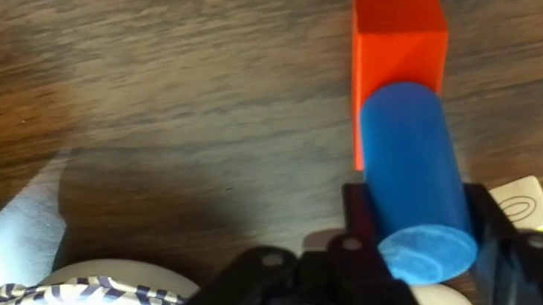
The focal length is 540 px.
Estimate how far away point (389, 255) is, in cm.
14.5
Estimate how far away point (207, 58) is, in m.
0.211
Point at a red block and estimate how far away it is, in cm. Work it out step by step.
Position in the image: (399, 24)
Opposite edges: (352, 80), (441, 82)
Size in pixels = √((441 - 352)² + (82 - 80)²) = 89 px
True size ≈ 2.9 cm
Distance from the camera = focal length · true size / size in pixels = 540 · 2.9 / 89 = 17.6 cm
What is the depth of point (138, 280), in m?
0.262
